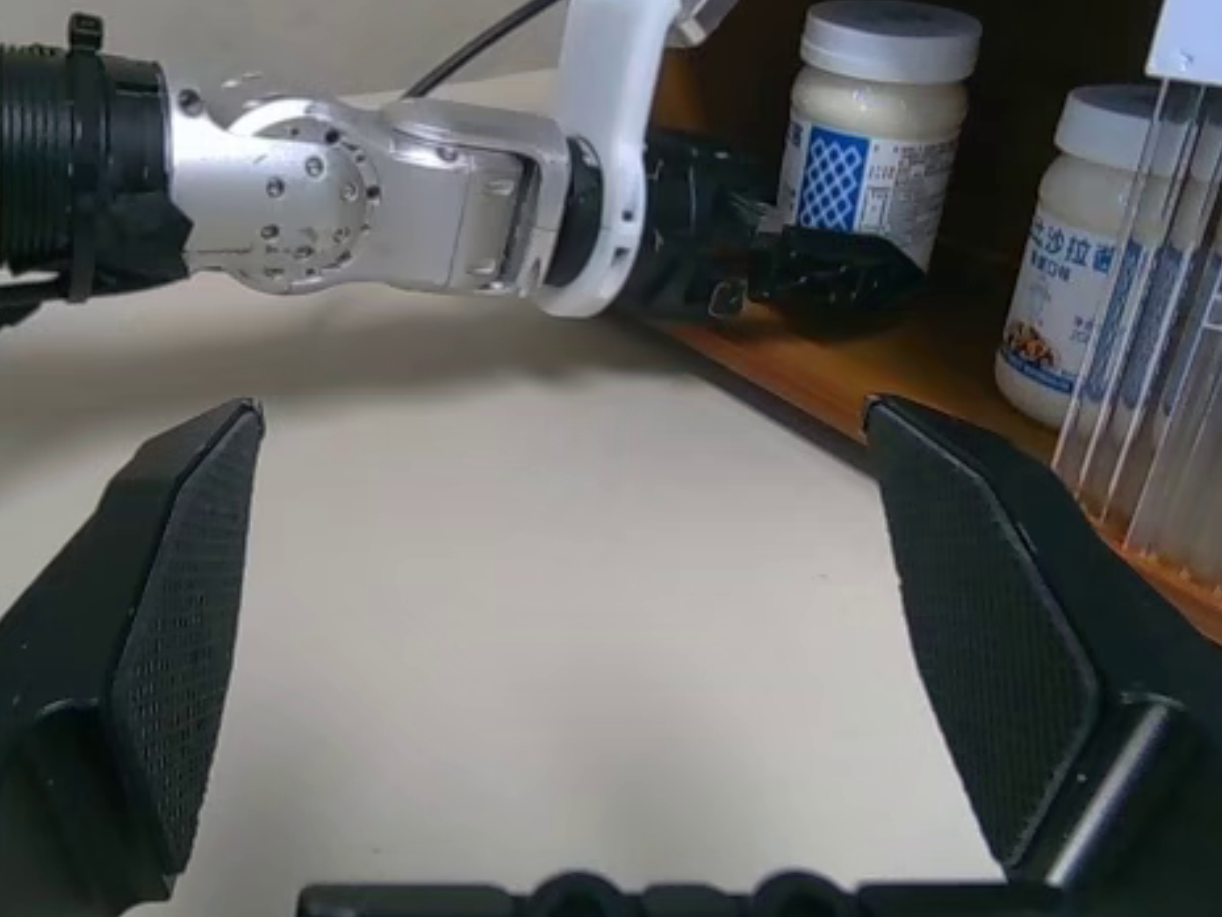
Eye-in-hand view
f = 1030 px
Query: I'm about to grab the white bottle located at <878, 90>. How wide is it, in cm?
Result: My estimate is 5.1 cm.
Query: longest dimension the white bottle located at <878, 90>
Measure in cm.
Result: I'd guess 7.6 cm.
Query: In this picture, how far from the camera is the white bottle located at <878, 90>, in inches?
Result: It's about 12.3 in away.
